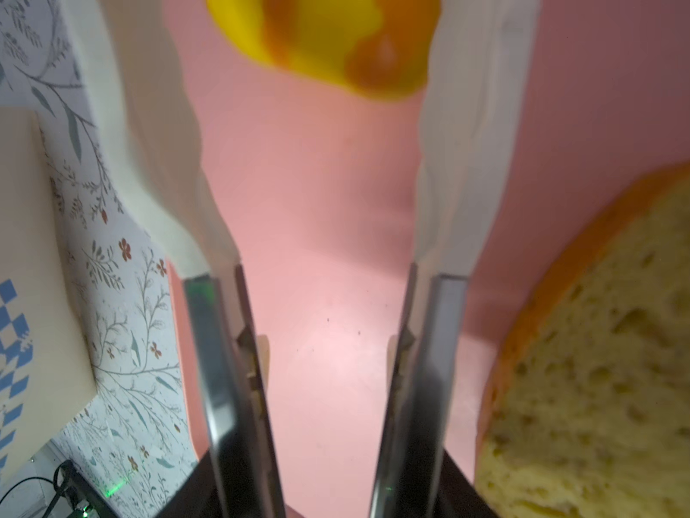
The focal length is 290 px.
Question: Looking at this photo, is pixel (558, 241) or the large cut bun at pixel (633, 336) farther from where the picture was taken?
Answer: Pixel (558, 241)

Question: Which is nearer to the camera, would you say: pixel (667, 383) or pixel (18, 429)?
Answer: Pixel (667, 383)

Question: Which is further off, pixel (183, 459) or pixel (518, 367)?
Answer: Pixel (183, 459)

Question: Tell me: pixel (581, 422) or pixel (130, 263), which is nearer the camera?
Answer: Pixel (581, 422)

